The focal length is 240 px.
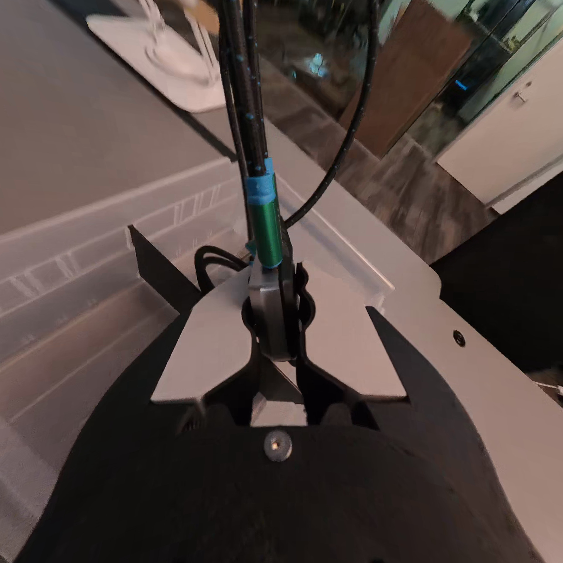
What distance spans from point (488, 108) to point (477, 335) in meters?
3.572

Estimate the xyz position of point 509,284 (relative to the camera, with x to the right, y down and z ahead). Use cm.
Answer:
(55.1, 0.7, 57.2)

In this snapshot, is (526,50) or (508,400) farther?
(526,50)

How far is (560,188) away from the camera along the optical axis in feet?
1.513

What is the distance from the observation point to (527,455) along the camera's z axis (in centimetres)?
41.4

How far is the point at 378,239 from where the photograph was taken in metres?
0.463

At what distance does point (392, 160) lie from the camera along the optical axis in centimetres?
261.3

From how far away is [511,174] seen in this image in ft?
9.620

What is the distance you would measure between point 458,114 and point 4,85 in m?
6.651

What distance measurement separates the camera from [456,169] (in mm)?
3165

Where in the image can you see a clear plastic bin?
(91, 243)

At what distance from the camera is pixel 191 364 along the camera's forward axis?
0.072 m

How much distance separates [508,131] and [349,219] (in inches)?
147.09

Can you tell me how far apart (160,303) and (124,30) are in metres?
0.513

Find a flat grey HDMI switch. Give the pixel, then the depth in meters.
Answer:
[268,310], 0.094 meters

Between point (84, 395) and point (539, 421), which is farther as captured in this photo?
point (539, 421)

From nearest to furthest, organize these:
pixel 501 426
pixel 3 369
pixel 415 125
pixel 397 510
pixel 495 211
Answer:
pixel 397 510 < pixel 3 369 < pixel 501 426 < pixel 495 211 < pixel 415 125

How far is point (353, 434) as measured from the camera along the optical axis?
2.04 inches

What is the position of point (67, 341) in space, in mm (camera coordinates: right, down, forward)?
(-176, 49, 194)
